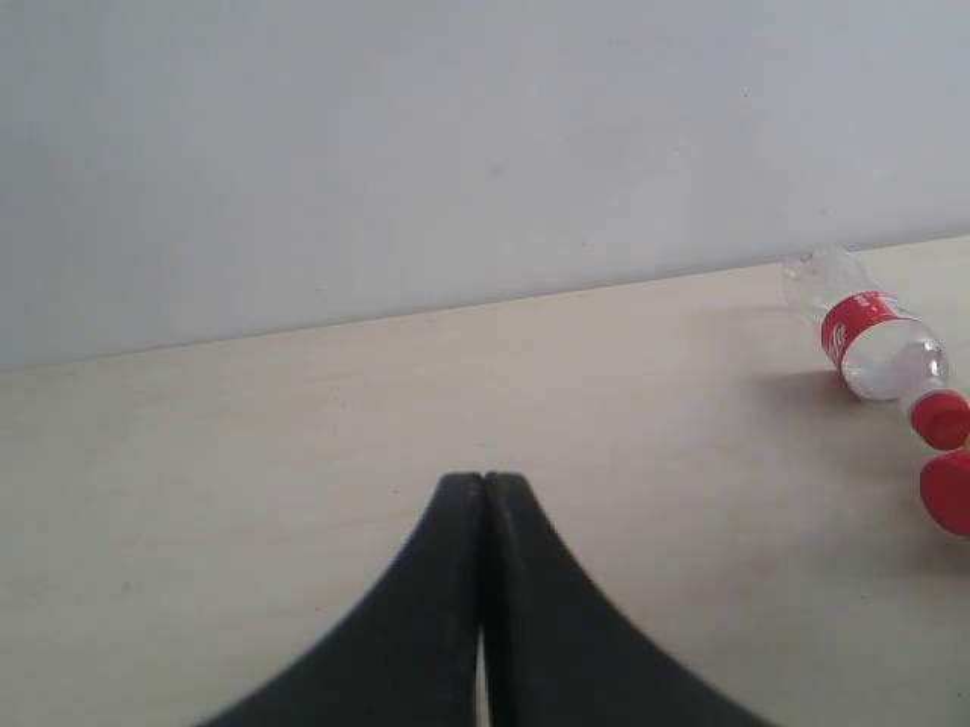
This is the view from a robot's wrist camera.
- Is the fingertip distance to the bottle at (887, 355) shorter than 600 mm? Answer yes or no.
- yes
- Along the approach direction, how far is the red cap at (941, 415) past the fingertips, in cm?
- In the gripper's forward direction, the gap from the tips to the red cap at (941, 415) measures 25.7 cm.
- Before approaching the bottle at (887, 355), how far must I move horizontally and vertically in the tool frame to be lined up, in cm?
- In the gripper's own frame, pointing the fingers straight at the bottle at (887, 355) calls for a shift of 25.5 cm to the right and 11.1 cm down.
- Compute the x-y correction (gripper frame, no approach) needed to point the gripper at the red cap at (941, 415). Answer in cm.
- Aligning the claw with the red cap at (941, 415) in the end effector's frame takes 24.1 cm to the right and 11.1 cm down.
